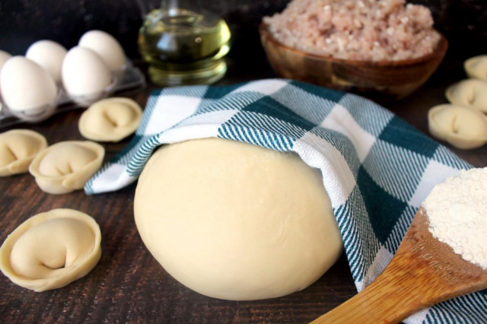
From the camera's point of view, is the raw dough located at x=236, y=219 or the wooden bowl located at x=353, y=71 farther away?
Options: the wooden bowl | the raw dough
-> the wooden bowl
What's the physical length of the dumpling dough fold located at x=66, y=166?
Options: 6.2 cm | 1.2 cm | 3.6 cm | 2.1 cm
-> 6.2 cm
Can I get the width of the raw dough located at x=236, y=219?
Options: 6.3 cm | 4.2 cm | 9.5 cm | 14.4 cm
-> 14.4 cm
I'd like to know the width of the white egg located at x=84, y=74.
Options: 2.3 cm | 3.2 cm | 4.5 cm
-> 4.5 cm
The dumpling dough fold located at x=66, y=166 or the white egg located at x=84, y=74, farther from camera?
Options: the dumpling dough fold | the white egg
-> the white egg
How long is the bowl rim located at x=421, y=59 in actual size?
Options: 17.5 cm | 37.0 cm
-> 17.5 cm
